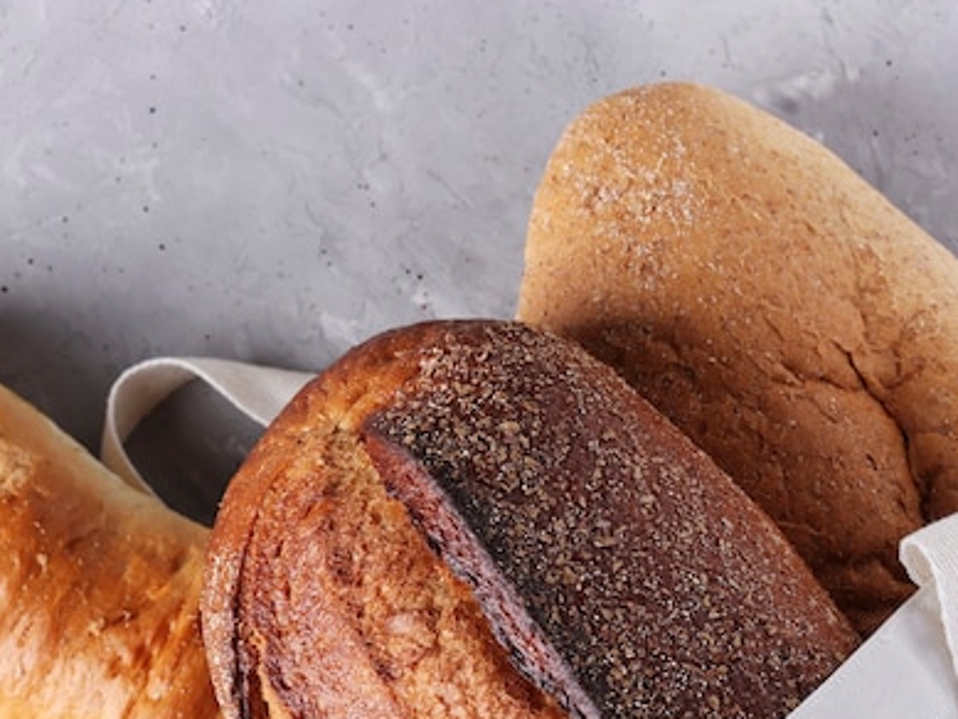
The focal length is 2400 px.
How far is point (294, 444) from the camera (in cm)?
63.8
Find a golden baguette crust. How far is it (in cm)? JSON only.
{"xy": [23, 587], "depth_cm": 73.2}
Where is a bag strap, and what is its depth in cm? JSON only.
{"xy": [183, 370], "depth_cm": 80.3}
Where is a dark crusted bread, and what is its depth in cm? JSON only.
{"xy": [488, 614], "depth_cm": 60.2}
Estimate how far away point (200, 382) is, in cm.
82.1
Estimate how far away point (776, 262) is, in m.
0.691
